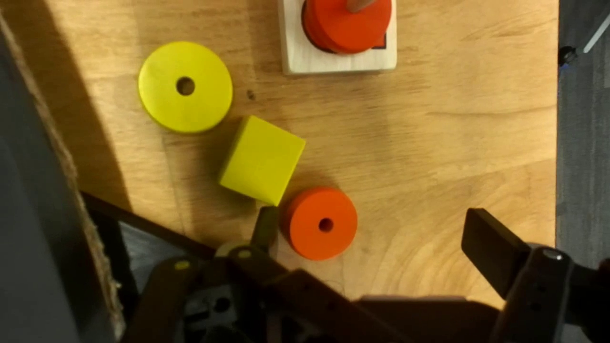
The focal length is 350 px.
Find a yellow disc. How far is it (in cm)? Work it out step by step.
Pixel: (183, 65)
Edges: (138, 86), (232, 86)
Size in the image = 232 - 138 = 94 px
True size ≈ 3.6 cm
Distance = focal length · true size / size in the image = 350 · 3.6 / 94 = 13.4 cm
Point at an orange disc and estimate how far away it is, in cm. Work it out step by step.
Pixel: (320, 223)
Edges: (289, 239), (354, 206)
Size in the image = √((354 - 289)² + (239 - 206)²) = 73 px
True size ≈ 3.5 cm
Distance = focal length · true size / size in the image = 350 · 3.5 / 73 = 16.8 cm
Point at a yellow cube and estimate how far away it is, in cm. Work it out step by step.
Pixel: (265, 151)
Edges: (246, 195), (276, 126)
Size in the image = √((276 - 246)² + (195 - 126)²) = 75 px
True size ≈ 3.2 cm
Distance = focal length · true size / size in the image = 350 · 3.2 / 75 = 14.9 cm
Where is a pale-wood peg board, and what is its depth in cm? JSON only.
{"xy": [306, 60], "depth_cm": 15.2}
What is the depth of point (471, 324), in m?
0.087
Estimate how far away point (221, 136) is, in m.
0.158
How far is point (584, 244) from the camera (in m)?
1.563
